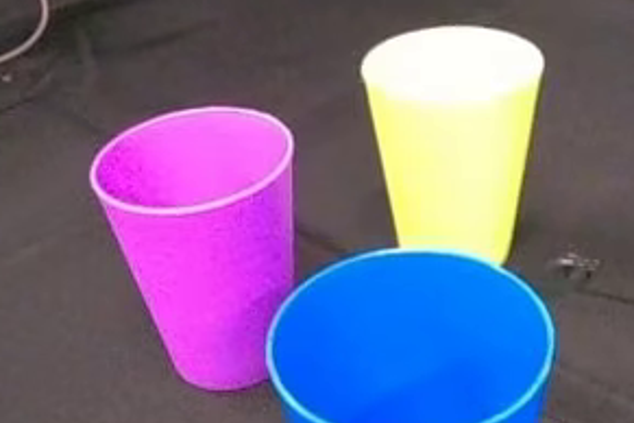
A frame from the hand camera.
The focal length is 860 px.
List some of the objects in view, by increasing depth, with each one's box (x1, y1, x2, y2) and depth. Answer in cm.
- yellow cup: [362, 26, 545, 264]; 27.9 cm
- purple cup: [89, 107, 294, 390]; 30.5 cm

